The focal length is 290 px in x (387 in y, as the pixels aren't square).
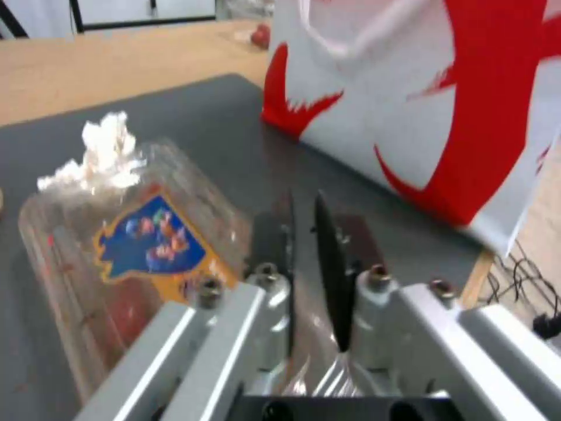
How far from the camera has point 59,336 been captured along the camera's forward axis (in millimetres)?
162

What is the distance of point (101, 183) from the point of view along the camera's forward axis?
8.51 inches

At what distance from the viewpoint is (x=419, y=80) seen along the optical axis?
0.667ft

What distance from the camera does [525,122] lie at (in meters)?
0.184

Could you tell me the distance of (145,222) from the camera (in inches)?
7.80

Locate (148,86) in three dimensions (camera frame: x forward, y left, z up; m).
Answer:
(0.393, 0.184, 0.131)

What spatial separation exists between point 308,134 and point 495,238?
0.613 feet

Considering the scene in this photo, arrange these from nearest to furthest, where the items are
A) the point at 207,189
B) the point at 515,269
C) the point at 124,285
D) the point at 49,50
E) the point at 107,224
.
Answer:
the point at 124,285
the point at 107,224
the point at 207,189
the point at 49,50
the point at 515,269

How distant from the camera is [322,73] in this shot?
0.262m

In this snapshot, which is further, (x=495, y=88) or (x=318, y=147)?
(x=318, y=147)

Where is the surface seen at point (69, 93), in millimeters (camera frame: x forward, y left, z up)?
(353, 266, 112)

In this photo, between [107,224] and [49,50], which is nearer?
[107,224]

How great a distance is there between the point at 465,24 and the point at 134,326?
0.238 m

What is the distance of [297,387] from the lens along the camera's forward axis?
15.9 centimetres

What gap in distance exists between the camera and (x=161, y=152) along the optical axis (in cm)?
27.8

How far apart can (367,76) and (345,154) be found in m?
0.074

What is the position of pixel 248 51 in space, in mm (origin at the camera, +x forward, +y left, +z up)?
(566, 64, 240)

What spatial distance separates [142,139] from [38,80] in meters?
0.193

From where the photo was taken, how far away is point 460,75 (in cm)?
18.9

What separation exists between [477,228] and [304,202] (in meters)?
0.151

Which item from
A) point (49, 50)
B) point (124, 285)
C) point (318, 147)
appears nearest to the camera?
point (124, 285)

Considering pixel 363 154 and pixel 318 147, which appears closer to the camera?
pixel 363 154

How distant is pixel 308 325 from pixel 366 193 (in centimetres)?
14.2
